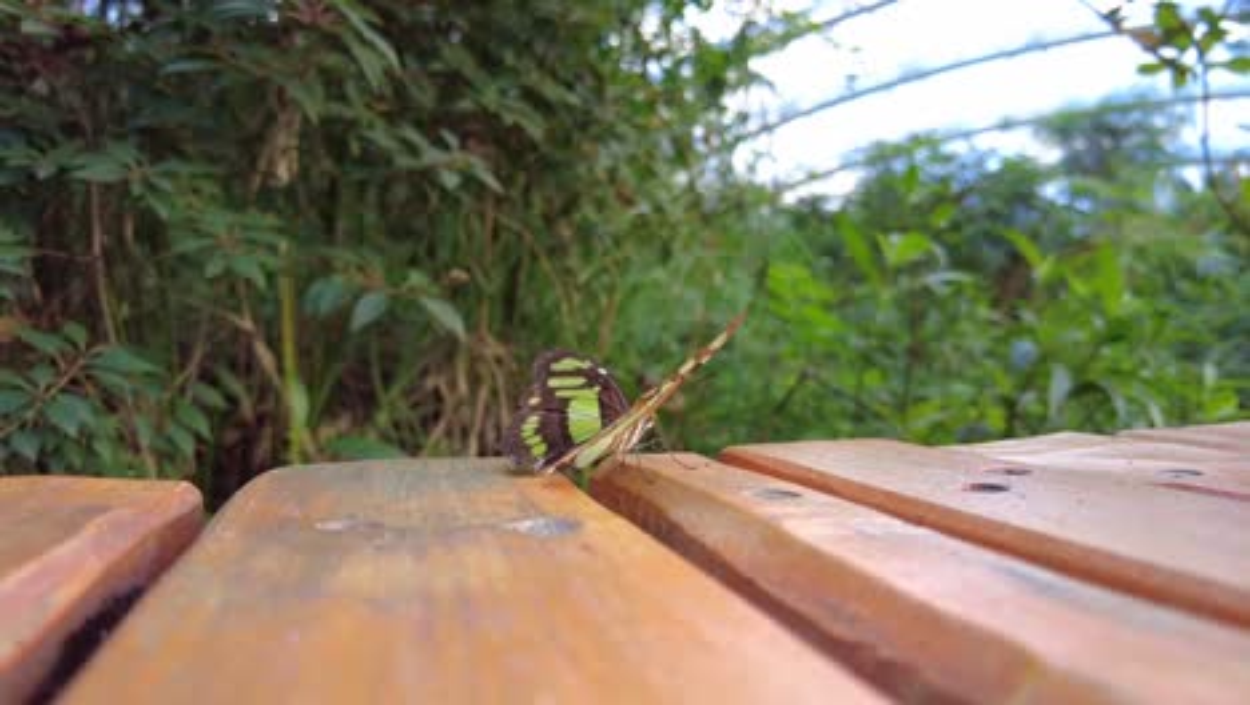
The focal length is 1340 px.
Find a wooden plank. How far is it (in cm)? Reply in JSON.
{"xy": [1037, 444], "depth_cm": 54.5}
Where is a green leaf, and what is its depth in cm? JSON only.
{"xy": [361, 447], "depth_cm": 76.4}
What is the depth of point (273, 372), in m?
0.78
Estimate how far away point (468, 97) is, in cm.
77.7
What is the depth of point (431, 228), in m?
0.85
